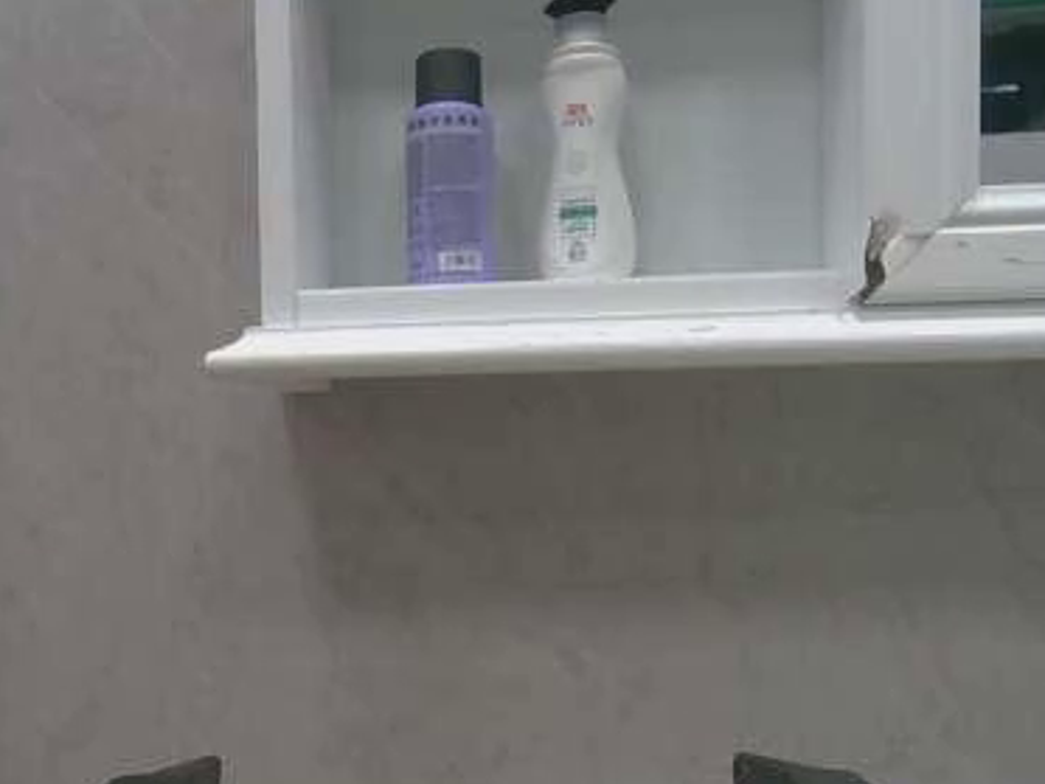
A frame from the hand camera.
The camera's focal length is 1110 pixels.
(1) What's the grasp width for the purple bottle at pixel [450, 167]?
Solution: ~4 cm
